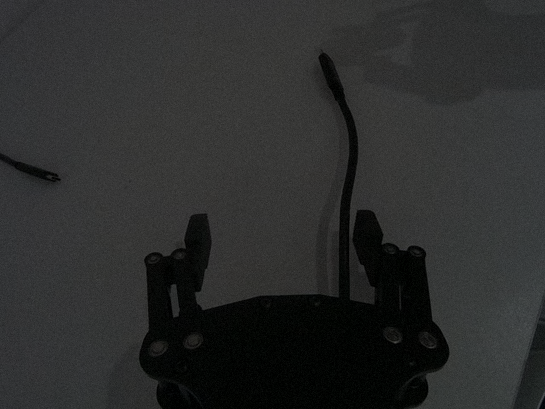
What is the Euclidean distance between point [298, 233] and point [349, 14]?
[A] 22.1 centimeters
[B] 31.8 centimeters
A
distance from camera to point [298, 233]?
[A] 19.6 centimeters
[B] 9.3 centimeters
A
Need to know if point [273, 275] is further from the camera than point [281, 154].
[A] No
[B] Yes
A
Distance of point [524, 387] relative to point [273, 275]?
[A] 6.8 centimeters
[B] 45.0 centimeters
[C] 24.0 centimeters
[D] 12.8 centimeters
D
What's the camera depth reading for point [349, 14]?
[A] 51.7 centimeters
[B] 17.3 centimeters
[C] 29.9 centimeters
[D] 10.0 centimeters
C
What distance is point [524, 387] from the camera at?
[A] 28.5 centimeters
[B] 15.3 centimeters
B
